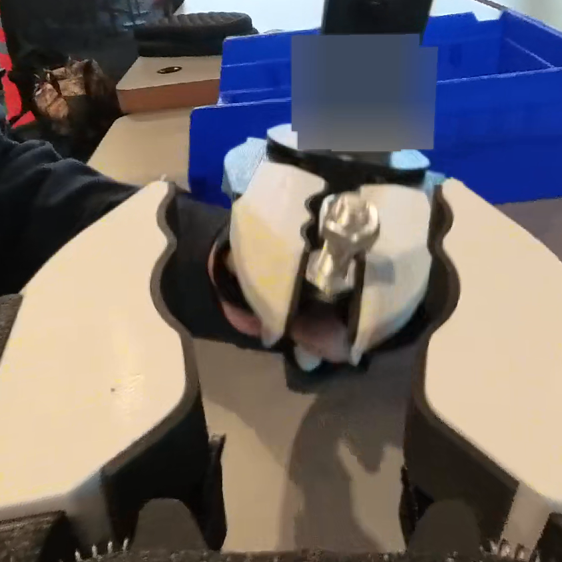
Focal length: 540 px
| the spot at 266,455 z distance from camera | 250 mm |
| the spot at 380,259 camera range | 151 mm |
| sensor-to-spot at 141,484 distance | 70 mm |
